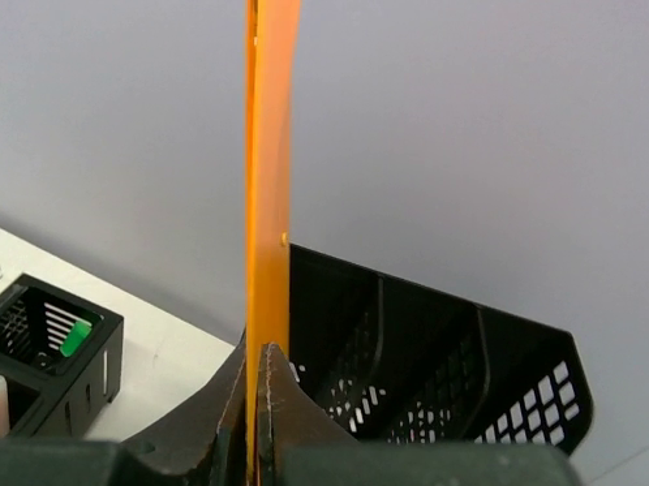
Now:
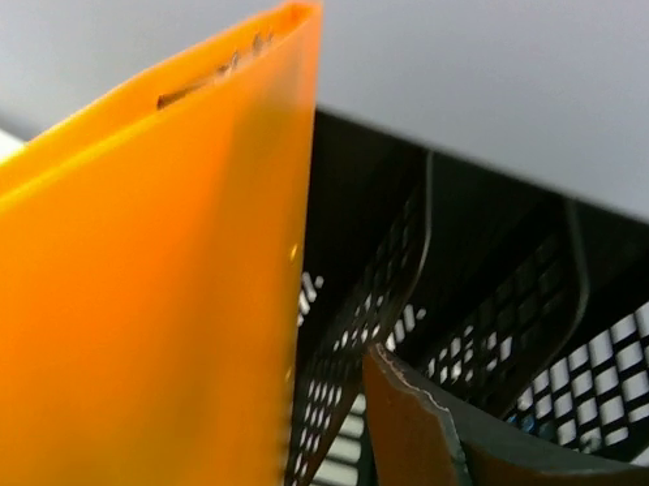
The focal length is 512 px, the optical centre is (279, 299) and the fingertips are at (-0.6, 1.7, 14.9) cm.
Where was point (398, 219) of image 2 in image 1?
[360, 324]
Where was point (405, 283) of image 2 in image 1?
[367, 370]
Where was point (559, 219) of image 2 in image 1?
[473, 322]
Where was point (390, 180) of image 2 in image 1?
[353, 296]
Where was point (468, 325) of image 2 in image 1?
[417, 400]
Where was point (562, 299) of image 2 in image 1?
[475, 379]
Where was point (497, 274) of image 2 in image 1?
[435, 361]
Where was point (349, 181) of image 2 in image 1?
[323, 297]
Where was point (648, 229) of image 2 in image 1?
[535, 328]
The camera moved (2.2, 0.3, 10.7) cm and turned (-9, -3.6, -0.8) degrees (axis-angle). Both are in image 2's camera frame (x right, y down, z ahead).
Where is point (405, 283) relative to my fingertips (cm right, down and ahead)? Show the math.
Same point in image 1: (367, 370)
Lens distortion: small
With the camera's turn undone = (367, 370) rotated by (9, 3.6, 0.8) degrees = (399, 291)
Parallax in y = 291 - 283 = 8 px, too small to triangulate
Estimated depth ~ 24.6 cm
Right of the camera = (x - centre x) * depth / focal length = (405 - 279) * 24.6 / 512 = 6.1 cm
Down from the camera = (y - centre y) * depth / focal length = (283 - 299) * 24.6 / 512 = -0.8 cm
From the fingertips = (right, down, depth) - fingertips = (6.1, -0.8, 24.6) - (-0.6, 1.7, 14.9) = (6.7, -2.5, 9.7) cm
Between the fingers? no
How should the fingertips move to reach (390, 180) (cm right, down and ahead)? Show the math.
Same point in image 1: (353, 296)
Lens distortion: small
With the camera's turn undone = (353, 296) rotated by (9, 3.6, 0.8) degrees = (388, 216)
Parallax in y = 216 - 180 = 36 px
Pixels from centre = 216 - 299 = -83 px
Depth = (focal length * move down - pixels from centre * move ahead) / parallax = (512 * 0.3 - (-83) * 10.7) / 36 = (153.6 - (-888.1)) / 36 = 1041.7 / 36 = 28.9 cm
Right of the camera = (x - centre x) * depth / focal length = (390 - 279) * 28.9 / 512 = 6.3 cm
Down from the camera = (y - centre y) * depth / focal length = (180 - 299) * 28.9 / 512 = -6.7 cm
From the fingertips = (right, down, depth) - fingertips = (6.3, -6.7, 28.9) - (-0.6, 1.7, 14.9) = (6.9, -8.4, 14.0) cm
Between the fingers? no
